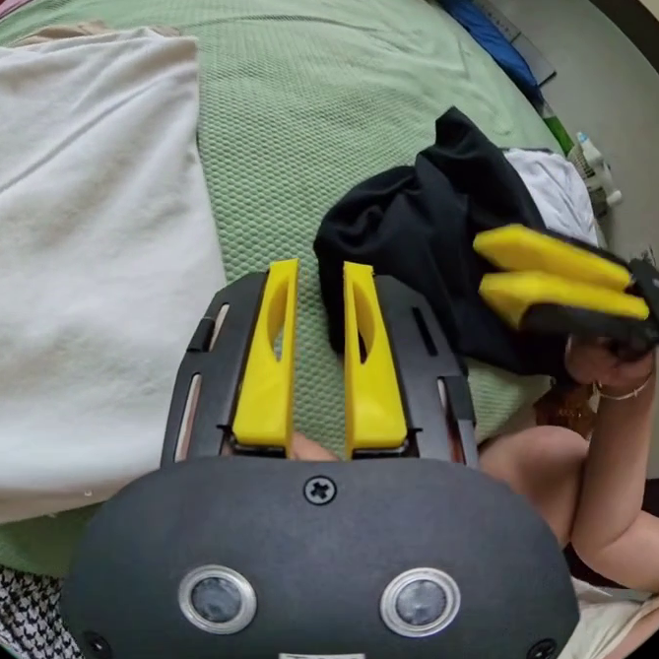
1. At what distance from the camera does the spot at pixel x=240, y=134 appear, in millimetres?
Somewhere near 221 mm.
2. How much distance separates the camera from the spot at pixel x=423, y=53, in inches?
Somewhere near 16.6 in.
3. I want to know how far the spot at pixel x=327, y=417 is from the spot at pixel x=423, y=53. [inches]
They're about 30.8 in apart.
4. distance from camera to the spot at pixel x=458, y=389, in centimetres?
Roughly 7.7 cm from the viewpoint.
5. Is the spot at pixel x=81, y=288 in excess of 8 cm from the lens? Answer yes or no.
yes
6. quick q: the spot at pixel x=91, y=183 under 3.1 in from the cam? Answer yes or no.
no
